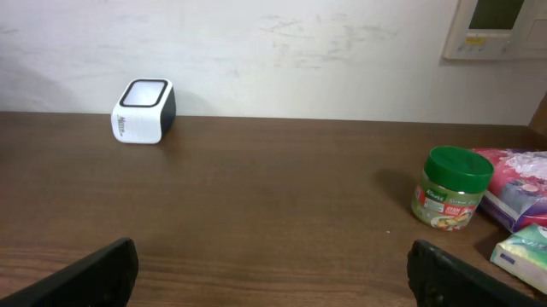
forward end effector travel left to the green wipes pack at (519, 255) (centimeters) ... 13.3
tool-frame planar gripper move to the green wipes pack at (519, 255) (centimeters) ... 24.2 right, then 13.2 down
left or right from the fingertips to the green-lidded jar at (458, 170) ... right
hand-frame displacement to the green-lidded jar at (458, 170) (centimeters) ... 20.0 right, then 6.9 down, then 19.0 forward
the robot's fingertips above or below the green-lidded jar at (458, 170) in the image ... below
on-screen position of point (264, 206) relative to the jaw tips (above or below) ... above
